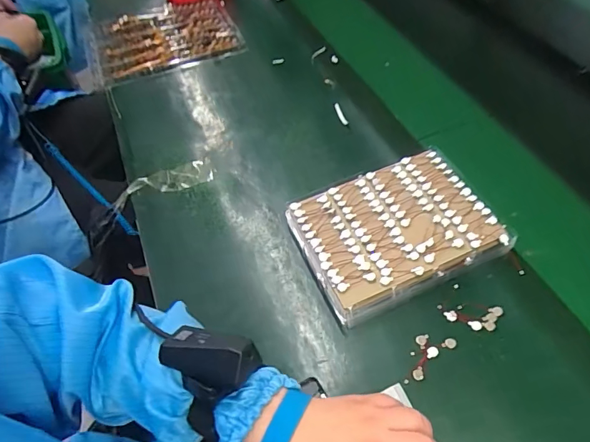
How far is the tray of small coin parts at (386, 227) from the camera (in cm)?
50.9
